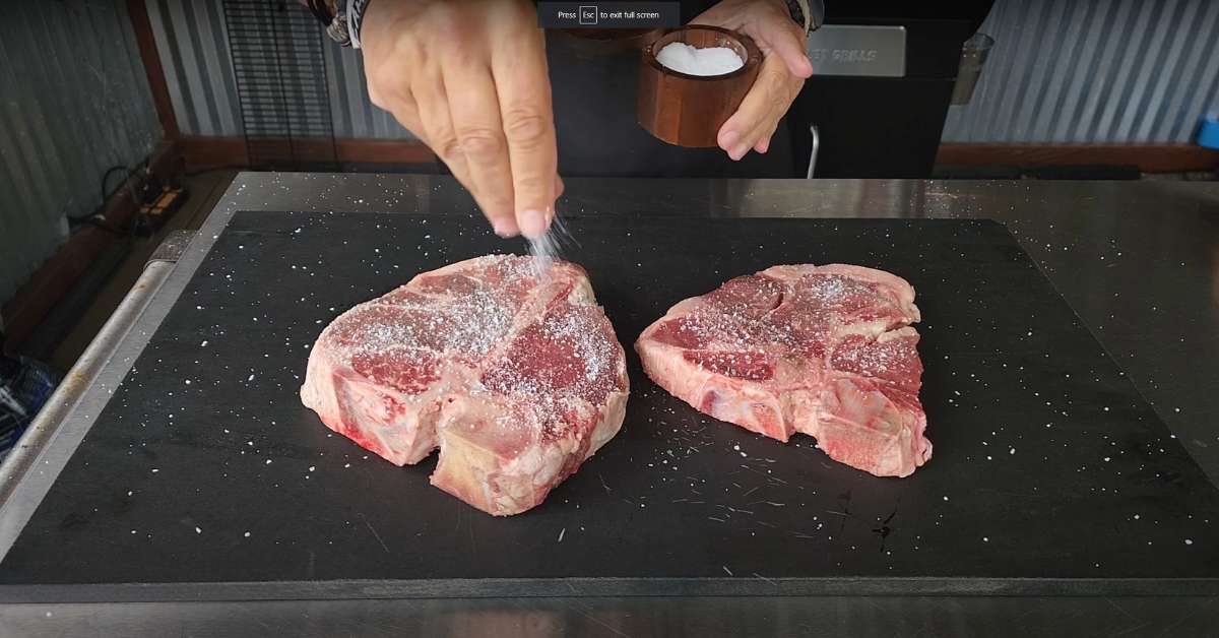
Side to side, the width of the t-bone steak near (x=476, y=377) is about 21.3 centimetres.
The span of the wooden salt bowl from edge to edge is 8.9 centimetres.
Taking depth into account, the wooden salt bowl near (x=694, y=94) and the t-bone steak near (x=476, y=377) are 23.3 centimetres apart.
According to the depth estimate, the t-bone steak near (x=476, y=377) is 71.5 centimetres from the camera.
